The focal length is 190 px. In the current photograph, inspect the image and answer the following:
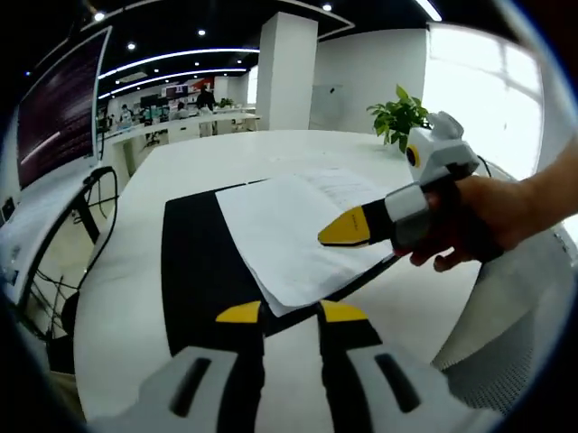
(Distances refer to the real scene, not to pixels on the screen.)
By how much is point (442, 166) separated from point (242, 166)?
483 millimetres

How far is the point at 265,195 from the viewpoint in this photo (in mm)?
368

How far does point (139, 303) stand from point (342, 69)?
3875mm

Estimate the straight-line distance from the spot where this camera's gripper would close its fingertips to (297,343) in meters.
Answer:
0.068

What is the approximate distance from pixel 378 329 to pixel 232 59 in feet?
23.353

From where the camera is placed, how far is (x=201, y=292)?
18.4 centimetres

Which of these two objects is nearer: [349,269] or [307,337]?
[307,337]

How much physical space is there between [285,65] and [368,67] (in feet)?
4.440

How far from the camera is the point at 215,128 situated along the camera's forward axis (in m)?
4.155

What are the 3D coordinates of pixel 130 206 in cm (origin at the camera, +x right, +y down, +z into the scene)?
(-36.6, -2.3, 31.9)

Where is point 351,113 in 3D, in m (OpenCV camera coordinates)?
(1.027, -1.746, 2.759)

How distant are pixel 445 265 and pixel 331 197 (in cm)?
25.4

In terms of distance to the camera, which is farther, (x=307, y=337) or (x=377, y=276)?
(x=377, y=276)

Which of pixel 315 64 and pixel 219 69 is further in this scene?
pixel 219 69

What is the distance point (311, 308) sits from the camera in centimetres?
18.2

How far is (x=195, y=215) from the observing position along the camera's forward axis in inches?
12.01

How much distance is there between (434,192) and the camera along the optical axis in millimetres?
119

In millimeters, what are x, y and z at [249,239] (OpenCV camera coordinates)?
(-58, 32, 262)

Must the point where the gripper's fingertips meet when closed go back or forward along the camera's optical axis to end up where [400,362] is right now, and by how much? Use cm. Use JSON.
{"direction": "back", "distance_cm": 7.0}

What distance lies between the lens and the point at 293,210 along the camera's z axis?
1.070ft

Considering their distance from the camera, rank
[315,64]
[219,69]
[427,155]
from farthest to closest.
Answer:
[219,69]
[315,64]
[427,155]

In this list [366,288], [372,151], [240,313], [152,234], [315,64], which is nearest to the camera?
[240,313]

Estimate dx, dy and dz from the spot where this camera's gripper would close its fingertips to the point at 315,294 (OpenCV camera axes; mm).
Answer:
(23, 25, 75)

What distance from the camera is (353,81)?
8.260ft

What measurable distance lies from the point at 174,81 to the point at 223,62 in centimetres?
182.0

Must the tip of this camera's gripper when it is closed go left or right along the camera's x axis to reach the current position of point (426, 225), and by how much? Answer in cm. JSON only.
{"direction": "right", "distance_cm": 11.0}

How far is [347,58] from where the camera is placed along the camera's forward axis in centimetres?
243.8
